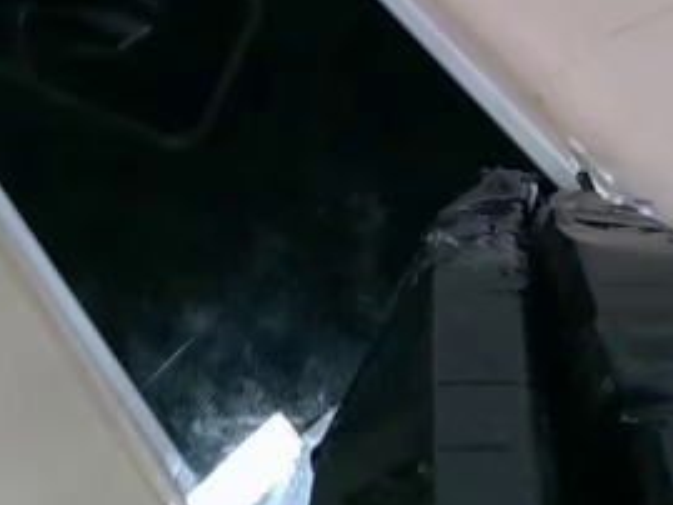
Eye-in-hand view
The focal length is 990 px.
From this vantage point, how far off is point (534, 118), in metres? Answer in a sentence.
In this image, the depth of point (534, 118) is roughly 0.114 m.

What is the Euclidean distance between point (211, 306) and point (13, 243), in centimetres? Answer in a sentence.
The real-world distance between point (211, 306) and point (13, 243) is approximately 2.9 cm.

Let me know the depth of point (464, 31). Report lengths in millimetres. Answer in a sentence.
In camera coordinates, point (464, 31) has a depth of 118 mm.

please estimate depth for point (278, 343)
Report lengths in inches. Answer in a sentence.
Along the camera's viewing axis, point (278, 343) is 4.4 in out.

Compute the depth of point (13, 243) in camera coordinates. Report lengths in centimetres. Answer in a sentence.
Point (13, 243) has a depth from the camera of 12.6 cm.

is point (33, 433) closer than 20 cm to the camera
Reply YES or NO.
YES

